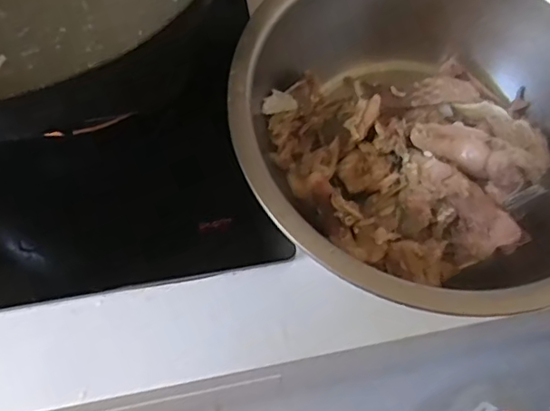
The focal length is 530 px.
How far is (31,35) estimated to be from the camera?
1.280 feet

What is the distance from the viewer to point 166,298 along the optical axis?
1.426 feet

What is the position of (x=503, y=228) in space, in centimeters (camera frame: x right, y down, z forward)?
(17.9, 1.8, 41.1)

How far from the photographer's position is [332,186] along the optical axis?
1.482 feet

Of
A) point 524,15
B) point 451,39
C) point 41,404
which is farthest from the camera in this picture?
point 451,39

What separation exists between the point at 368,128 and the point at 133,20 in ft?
0.670

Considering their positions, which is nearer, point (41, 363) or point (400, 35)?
point (41, 363)

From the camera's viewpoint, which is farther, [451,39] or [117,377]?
[451,39]

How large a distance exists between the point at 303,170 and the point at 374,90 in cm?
9.7

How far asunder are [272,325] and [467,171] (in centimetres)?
20.6

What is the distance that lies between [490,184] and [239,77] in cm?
22.4

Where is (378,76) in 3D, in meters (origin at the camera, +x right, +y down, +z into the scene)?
(0.108, -0.135, 0.544)

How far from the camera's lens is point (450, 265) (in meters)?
0.430

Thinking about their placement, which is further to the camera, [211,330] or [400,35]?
[400,35]

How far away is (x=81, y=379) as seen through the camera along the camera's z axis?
0.415 metres

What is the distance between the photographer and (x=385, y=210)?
43.5 centimetres

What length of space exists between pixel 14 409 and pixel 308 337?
0.223m

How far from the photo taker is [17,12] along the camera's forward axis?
39.9 centimetres

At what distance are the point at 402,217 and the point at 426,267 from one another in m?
0.046

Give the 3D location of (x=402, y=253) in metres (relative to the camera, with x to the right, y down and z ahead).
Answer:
(0.101, 0.037, 0.419)

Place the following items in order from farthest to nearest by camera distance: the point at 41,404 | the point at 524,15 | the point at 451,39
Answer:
the point at 451,39 → the point at 524,15 → the point at 41,404

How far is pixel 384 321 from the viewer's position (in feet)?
1.328

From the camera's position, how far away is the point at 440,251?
0.414 meters
